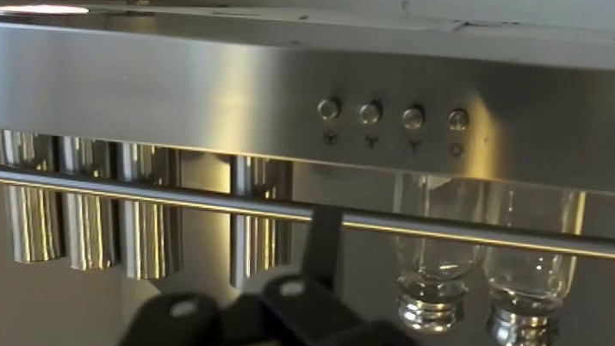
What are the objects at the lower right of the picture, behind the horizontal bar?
They are two clear glass containers with shiny metallic ends at the bottom.
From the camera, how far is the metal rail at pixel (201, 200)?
31.3 cm
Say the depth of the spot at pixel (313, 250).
13.4 cm
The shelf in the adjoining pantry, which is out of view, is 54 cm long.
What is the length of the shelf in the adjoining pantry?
The shelf in the adjoining pantry is 54 cm long.
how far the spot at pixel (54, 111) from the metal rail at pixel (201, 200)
7.7 cm
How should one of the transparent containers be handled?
Gently, with a light but secure grip.
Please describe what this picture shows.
The picture shows a brushed metal panel with a row of four round buttons, above a horizontal metal bar with shiny metal cylinders and clear glass containers behind it, and a dark gripper in the foreground.
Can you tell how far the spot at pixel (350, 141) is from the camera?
26.6 cm
